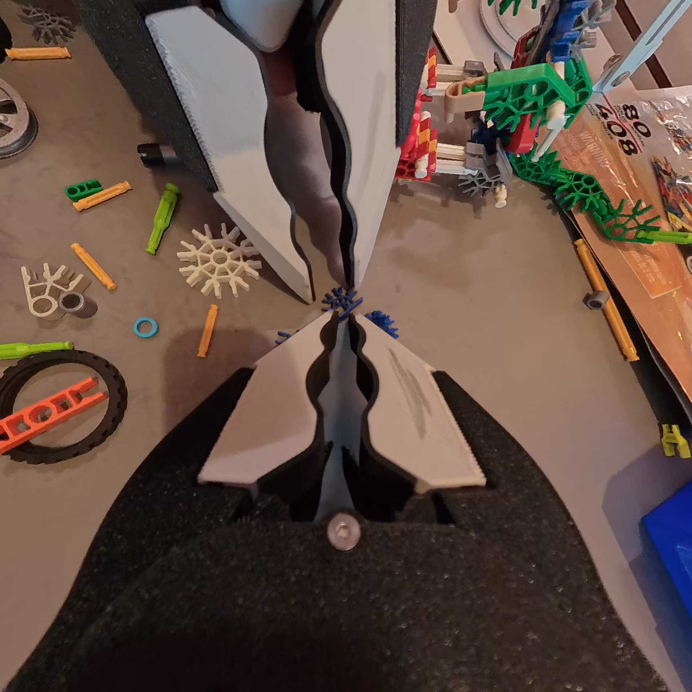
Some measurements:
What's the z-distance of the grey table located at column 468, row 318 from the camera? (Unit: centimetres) I'd estimate 17.2 centimetres.
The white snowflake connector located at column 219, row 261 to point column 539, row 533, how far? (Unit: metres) Straight line: 0.157 metres.
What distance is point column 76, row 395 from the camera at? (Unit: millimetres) About 120 millimetres.
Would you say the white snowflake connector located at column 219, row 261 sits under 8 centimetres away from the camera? no
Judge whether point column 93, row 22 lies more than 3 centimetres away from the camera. yes
